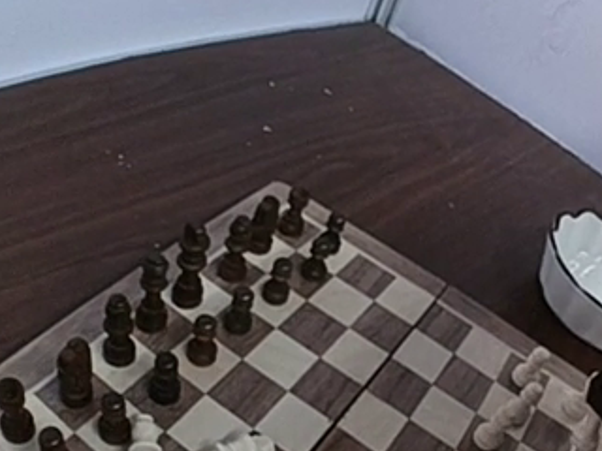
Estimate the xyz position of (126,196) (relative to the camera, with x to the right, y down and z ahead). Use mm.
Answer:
(-124, -22, 443)

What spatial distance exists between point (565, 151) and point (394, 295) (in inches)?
15.87

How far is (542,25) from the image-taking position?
0.722 meters

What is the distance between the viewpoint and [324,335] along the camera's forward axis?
0.352 meters

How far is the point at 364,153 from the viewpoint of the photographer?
561 mm

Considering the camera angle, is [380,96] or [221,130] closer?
[221,130]

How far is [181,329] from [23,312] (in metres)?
0.099

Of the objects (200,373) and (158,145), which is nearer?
(200,373)

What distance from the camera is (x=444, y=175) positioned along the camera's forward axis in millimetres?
569

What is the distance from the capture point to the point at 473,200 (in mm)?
546

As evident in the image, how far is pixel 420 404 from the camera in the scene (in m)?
0.329

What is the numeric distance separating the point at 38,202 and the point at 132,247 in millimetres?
80

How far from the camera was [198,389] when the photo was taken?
0.306 m

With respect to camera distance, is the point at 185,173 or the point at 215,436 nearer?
the point at 215,436

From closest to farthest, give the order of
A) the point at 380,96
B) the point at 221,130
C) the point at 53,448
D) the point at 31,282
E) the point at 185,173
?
the point at 53,448
the point at 31,282
the point at 185,173
the point at 221,130
the point at 380,96

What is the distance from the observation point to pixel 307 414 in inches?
12.11

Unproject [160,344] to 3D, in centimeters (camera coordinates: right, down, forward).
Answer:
(-7.4, 6.1, 32.2)

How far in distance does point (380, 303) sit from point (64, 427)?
0.200m

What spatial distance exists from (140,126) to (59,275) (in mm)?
178

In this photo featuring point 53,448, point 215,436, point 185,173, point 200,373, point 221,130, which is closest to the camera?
point 53,448

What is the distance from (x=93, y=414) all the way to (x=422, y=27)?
0.727 meters

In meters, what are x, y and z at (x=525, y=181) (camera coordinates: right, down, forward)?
(0.222, -0.046, 0.602)

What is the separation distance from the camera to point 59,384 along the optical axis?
274mm
